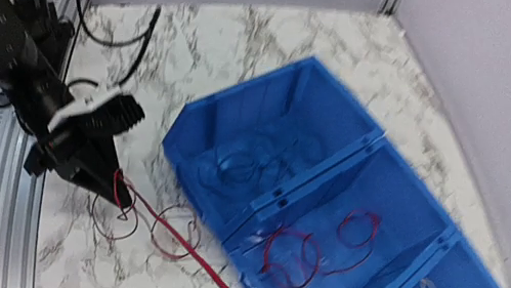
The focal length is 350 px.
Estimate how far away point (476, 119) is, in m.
0.57
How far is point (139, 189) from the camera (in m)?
0.46
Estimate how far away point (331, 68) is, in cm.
64.5
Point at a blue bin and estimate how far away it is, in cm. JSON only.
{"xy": [246, 144], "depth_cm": 51.7}
